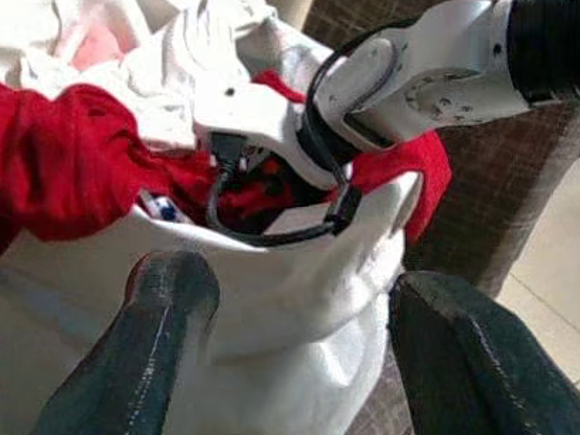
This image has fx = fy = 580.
how far away is point 411,101 from the camera in this shot
Answer: 31.9 cm
Checking: how far is the bag at pixel 255,313 from point 221,136? Answer not visible if you can't see it.
Answer: 12.1 cm
Camera distance of point 421,101?
Answer: 31.6 cm
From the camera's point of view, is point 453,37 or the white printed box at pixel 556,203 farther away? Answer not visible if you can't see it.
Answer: not visible
